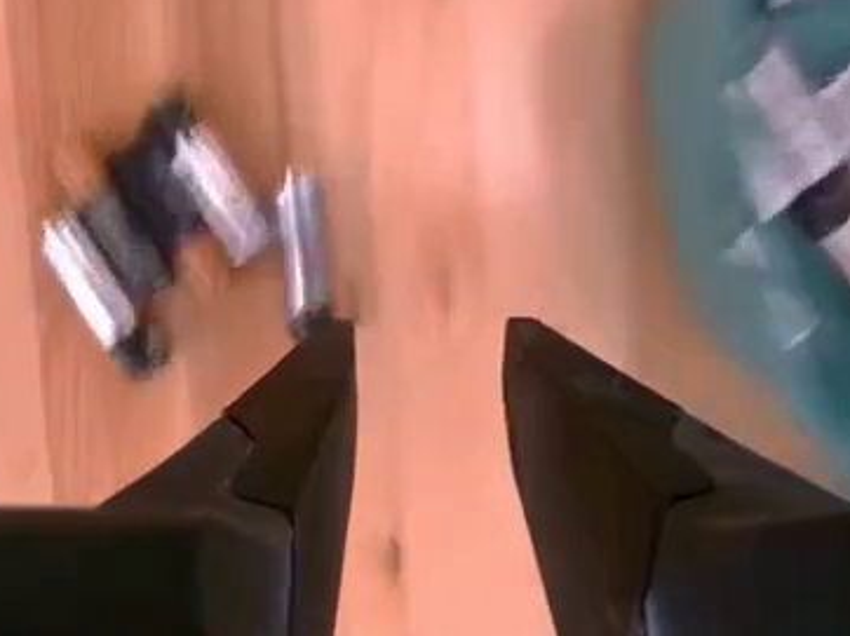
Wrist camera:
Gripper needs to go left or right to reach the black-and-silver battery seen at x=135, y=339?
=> That's left.
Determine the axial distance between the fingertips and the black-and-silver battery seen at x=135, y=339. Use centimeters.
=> It's 8.9 centimeters.
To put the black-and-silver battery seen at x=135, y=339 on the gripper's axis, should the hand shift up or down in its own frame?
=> Shift down.
